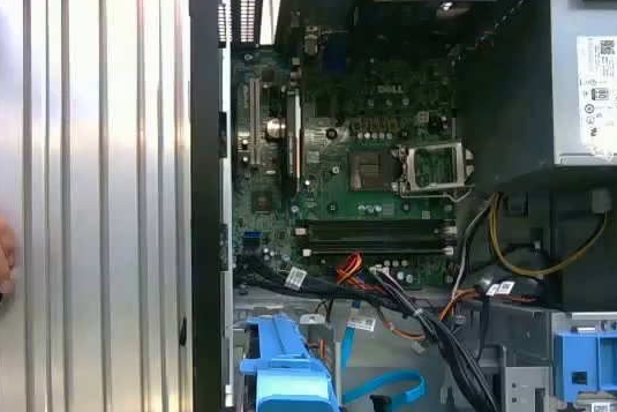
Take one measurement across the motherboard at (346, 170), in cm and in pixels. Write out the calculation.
Real span: about 20.4 cm
Edges: (342, 259), (353, 61)
Apparent span = sqrt((353 - 342)^2 + (259 - 61)^2) = 198 px
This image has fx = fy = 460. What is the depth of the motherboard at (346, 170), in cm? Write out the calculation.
Depth = focal length * real span / apparent span = 460 * 20.4 / 198 = 47.4 cm
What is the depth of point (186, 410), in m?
0.480
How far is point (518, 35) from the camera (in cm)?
37.1
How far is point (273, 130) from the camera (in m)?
0.458
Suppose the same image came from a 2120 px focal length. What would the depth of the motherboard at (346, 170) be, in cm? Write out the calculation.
Depth = focal length * real span / apparent span = 2120 * 20.4 / 198 = 218.4 cm
